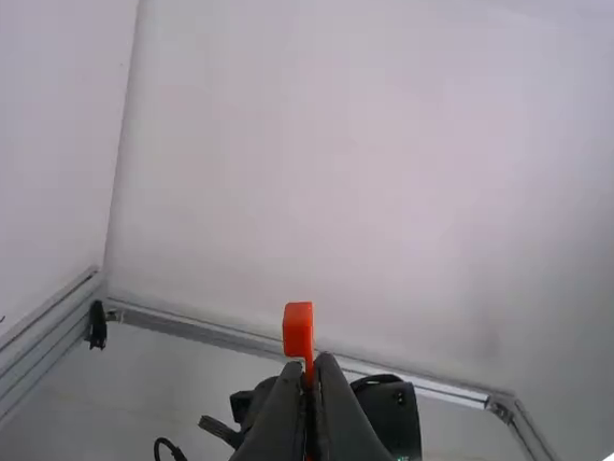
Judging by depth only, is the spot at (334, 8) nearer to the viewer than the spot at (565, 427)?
Yes.
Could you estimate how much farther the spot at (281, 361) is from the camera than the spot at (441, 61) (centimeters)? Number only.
18.4
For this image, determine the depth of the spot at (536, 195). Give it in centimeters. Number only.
89.3
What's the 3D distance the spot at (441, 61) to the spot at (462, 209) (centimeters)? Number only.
30.6
